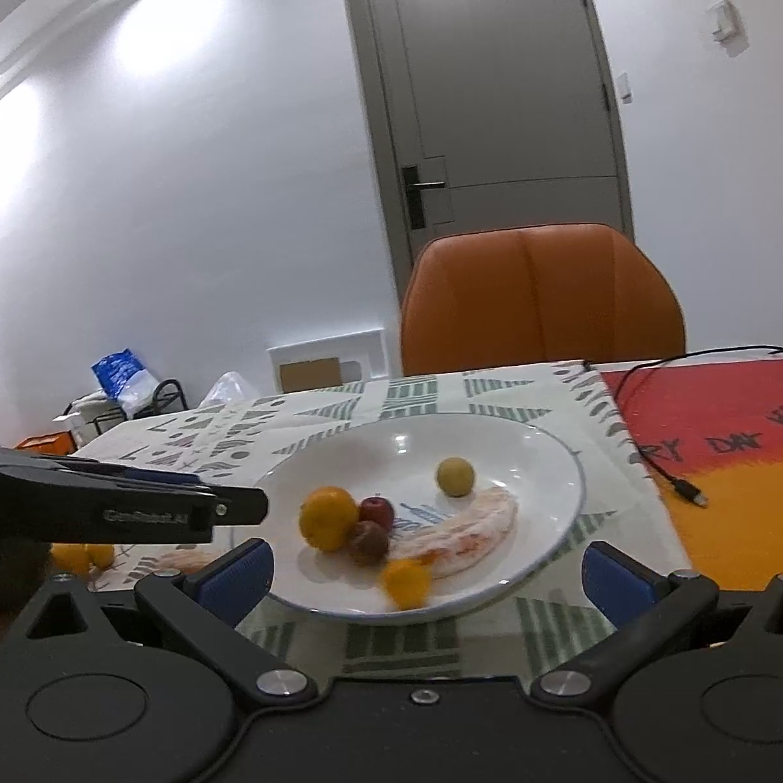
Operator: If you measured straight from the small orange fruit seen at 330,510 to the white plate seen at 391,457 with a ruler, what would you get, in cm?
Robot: 9.1cm
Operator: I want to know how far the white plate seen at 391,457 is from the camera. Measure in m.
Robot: 0.353m
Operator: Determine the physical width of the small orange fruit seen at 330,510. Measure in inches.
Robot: 1.3in
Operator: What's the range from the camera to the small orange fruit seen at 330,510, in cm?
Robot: 27.0cm
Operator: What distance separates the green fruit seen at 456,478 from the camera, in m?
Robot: 0.313m
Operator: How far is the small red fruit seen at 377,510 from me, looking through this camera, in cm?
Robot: 28.8cm
